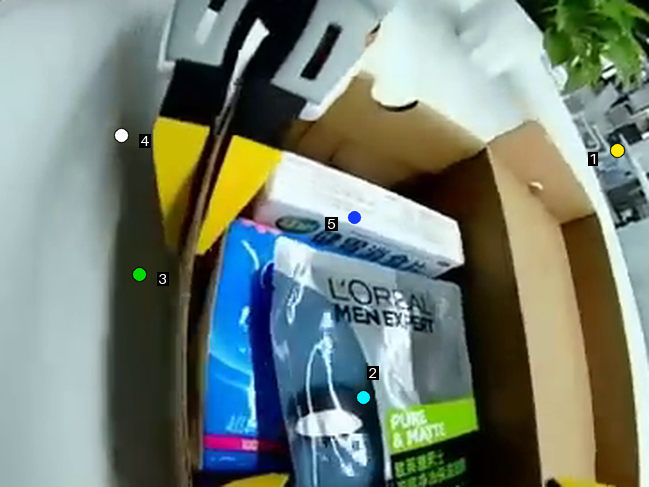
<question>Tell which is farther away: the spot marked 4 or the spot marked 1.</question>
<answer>the spot marked 1</answer>
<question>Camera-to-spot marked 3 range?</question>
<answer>17.7 centimetres</answer>
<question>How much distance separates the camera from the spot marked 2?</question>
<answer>13.7 centimetres</answer>
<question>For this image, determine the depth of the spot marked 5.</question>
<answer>17.3 centimetres</answer>
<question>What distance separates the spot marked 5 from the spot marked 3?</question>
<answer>11.3 centimetres</answer>
